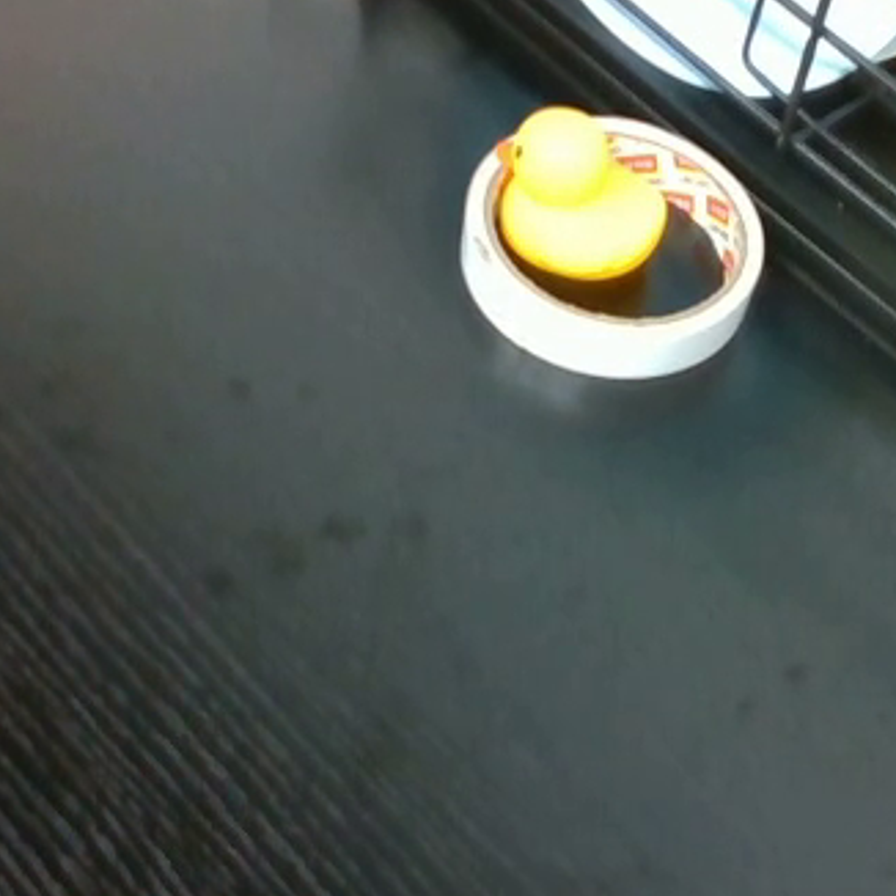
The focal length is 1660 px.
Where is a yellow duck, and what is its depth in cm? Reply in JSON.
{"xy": [581, 218], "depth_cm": 51.3}
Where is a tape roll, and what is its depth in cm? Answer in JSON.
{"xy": [570, 336], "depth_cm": 49.8}
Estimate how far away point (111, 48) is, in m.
0.532
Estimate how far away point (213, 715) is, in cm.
42.0
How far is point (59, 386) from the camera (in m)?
0.462
